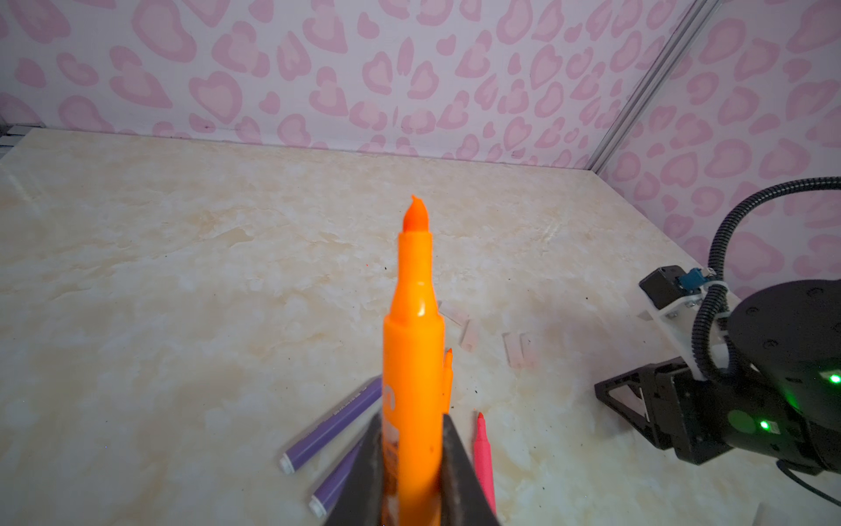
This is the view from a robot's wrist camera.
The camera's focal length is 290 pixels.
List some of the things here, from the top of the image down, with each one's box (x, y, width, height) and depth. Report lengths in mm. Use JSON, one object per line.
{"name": "pink eraser", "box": [438, 301, 31, 26], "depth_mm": 363}
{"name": "pink eraser", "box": [459, 319, 20, 33], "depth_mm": 343}
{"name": "pink eraser", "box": [503, 333, 21, 36], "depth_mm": 356}
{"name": "pink eraser", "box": [520, 333, 17, 35], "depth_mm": 350}
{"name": "purple marker", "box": [279, 375, 103, 99], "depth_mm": 226}

